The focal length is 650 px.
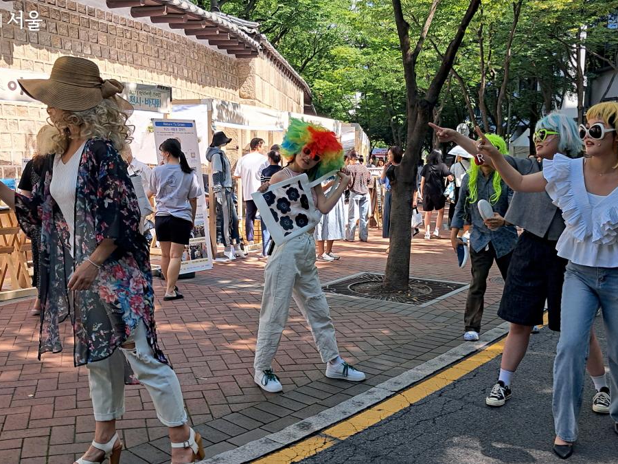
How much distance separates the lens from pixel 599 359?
13.6ft

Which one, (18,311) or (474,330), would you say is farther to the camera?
(18,311)

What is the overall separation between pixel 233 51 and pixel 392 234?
10.4 m

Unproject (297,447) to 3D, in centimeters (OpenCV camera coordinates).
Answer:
(-6, 118, 358)

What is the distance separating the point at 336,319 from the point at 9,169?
22.4 ft

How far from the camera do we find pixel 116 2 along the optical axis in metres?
11.6

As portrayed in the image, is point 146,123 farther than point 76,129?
Yes

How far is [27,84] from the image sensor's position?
3.03m

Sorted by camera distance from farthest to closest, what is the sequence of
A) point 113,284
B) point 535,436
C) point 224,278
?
1. point 224,278
2. point 535,436
3. point 113,284

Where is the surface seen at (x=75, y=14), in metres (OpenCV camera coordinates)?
(-4.05, -3.78, 11.41)

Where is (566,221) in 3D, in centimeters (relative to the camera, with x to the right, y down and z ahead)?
(139, -6, 349)

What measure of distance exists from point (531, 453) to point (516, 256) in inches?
49.8

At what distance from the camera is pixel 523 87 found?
36973 mm

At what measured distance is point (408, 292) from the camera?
24.7 feet

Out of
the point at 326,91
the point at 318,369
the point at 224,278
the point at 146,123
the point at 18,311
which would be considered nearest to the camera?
the point at 318,369

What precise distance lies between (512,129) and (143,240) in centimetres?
3793

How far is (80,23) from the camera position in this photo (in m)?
11.5

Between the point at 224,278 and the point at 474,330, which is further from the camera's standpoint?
the point at 224,278

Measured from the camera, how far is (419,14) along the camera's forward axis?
727 inches

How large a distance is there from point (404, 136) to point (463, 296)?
3635cm

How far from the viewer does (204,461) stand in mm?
3352

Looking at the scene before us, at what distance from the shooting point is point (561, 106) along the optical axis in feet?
113

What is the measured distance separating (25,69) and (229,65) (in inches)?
278
